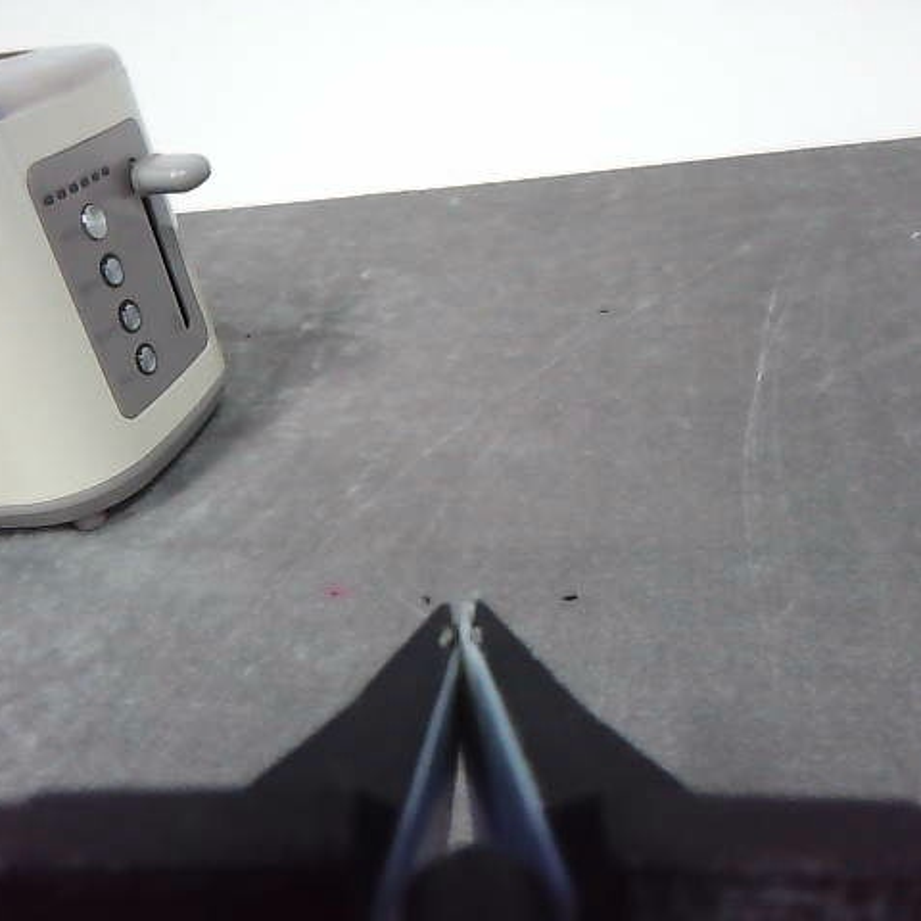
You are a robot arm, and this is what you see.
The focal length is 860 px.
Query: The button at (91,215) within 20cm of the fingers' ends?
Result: no
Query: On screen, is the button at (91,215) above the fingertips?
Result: yes
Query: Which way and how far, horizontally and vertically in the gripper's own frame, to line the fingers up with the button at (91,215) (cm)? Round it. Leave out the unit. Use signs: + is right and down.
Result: (-15, -4)
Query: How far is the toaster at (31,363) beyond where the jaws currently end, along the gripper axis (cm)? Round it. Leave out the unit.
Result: 22
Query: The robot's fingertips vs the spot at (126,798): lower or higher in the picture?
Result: higher
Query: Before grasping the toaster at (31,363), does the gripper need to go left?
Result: yes
